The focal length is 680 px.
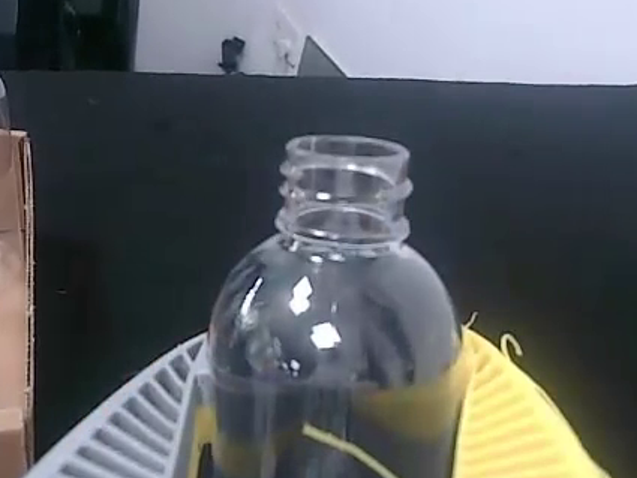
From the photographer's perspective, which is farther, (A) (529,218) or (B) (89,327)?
(A) (529,218)

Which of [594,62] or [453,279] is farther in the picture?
[594,62]

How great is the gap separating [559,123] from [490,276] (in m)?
0.284

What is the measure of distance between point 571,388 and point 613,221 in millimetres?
196

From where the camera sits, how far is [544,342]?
1.153ft

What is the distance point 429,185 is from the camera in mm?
471

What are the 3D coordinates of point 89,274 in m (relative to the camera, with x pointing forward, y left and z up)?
(0.331, 0.111, -0.017)

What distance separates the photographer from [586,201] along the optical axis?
49.9cm

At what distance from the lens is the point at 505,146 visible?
1.813 ft

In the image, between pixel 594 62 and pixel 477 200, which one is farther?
pixel 594 62

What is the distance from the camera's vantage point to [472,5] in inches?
39.07

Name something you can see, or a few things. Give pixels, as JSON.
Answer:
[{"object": "uncapped clear bottle", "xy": [334, 400]}]

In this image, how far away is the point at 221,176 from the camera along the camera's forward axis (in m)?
0.436

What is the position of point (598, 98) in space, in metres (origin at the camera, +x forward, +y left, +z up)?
(0.694, -0.284, 0.143)

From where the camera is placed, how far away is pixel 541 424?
0.102 metres

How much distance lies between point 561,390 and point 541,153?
27.8cm

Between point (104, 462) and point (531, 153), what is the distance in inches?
20.03

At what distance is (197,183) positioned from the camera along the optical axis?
42.1 cm
